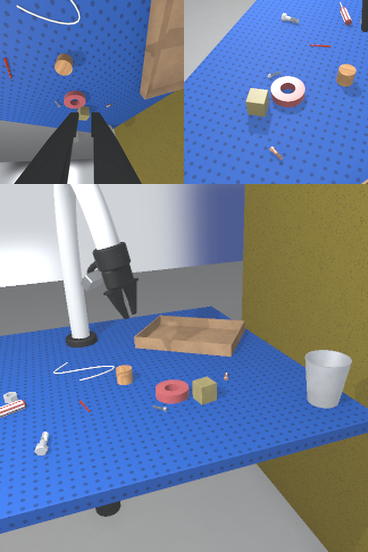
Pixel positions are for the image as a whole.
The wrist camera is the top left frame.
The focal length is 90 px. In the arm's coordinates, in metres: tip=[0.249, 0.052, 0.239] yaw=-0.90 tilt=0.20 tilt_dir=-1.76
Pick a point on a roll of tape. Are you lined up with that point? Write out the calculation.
Roll of tape: pixel (74, 96)
Spot straight below the gripper: (80, 61)
Error right in the image ≈ -0.028 m
Error up in the image ≈ -0.100 m
Image right, in the arm's axes = (cos(yaw), sin(yaw)) = (cos(-0.90), sin(-0.90)) = (0.622, -0.783)
Image up, in the arm's axes = (-sin(yaw), cos(yaw)) = (0.783, 0.622)
Move = error right × image right + error up × image up = -0.028 × (0.622, -0.783) + (-0.100) × (0.783, 0.622) = (-0.096, -0.040) m
Target = tip + move = (0.249, 0.052) + (-0.096, -0.040) = (0.153, 0.012) m
Distance to move = √((-0.096)² + (-0.040)²) = 0.104 m
Lined up (within 0.02 m)? 0.104 ≥ 0.02, so no
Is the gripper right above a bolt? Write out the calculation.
Bolt: pixel (58, 104)
Spot straight below the gripper: (80, 61)
Error right in the image ≈ -0.094 m
Error up in the image ≈ -0.145 m
Image right, in the arm's axes = (cos(yaw), sin(yaw)) = (cos(-0.90), sin(-0.90)) = (0.622, -0.783)
Image up, in the arm's axes = (-sin(yaw), cos(yaw)) = (0.783, 0.622)
Move = error right × image right + error up × image up = -0.094 × (0.622, -0.783) + (-0.145) × (0.783, 0.622) = (-0.172, -0.017) m
Target = tip + move = (0.249, 0.052) + (-0.172, -0.017) = (0.077, 0.035) m
Distance to move = √((-0.172)² + (-0.017)²) = 0.173 m
Lined up (within 0.02 m)? 0.173 ≥ 0.02, so no
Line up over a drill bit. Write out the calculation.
Drill bit: pixel (7, 66)
Spot straight below the gripper: (80, 61)
Error right in the image ≈ -0.165 m
Error up in the image ≈ 0.002 m
Image right, in the arm's axes = (cos(yaw), sin(yaw)) = (cos(-0.90), sin(-0.90)) = (0.622, -0.783)
Image up, in the arm's axes = (-sin(yaw), cos(yaw)) = (0.783, 0.622)
Move = error right × image right + error up × image up = -0.165 × (0.622, -0.783) + 0.002 × (0.783, 0.622) = (-0.101, 0.130) m
Target = tip + move = (0.249, 0.052) + (-0.101, 0.130) = (0.148, 0.182) m
Distance to move = √((-0.101)² + 0.130²) = 0.165 m
Already lined up (within 0.02 m)? 0.165 ≥ 0.02, so no
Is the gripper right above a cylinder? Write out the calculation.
Cylinder: pixel (64, 64)
Spot straight below the gripper: (80, 61)
Error right in the image ≈ -0.035 m
Error up in the image ≈ 0.011 m, after correcting for the viewing angle (in raw pixels, the point is below the landing spot)
Image right, in the arm's axes = (cos(yaw), sin(yaw)) = (cos(-0.90), sin(-0.90)) = (0.622, -0.783)
Image up, in the arm's axes = (-sin(yaw), cos(yaw)) = (0.783, 0.622)
Move = error right × image right + error up × image up = -0.035 × (0.622, -0.783) + 0.011 × (0.783, 0.622) = (-0.013, 0.034) m
Target = tip + move = (0.249, 0.052) + (-0.013, 0.034) = (0.236, 0.086) m
Distance to move = √((-0.013)² + 0.034²) = 0.036 m
Lined up (within 0.02 m)? 0.036 ≥ 0.02, so no
